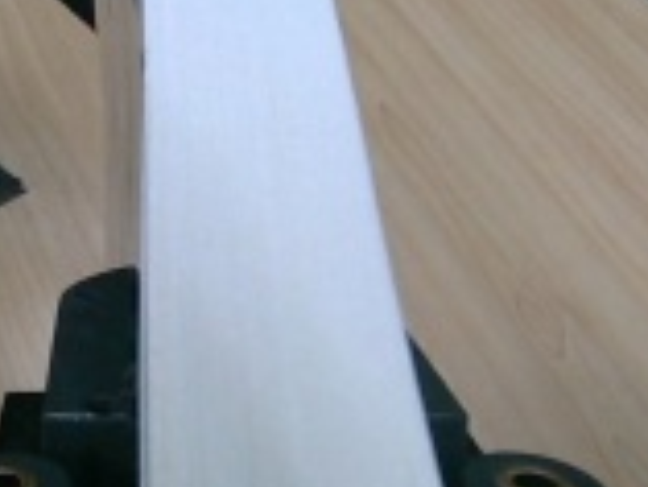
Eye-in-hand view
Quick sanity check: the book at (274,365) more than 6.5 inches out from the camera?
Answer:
nope
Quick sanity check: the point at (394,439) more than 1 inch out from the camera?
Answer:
yep
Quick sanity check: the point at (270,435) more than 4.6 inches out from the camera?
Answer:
nope
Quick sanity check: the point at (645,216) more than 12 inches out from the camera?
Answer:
yep
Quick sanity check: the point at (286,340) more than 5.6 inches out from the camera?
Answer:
nope
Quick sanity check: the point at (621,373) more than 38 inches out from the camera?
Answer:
nope
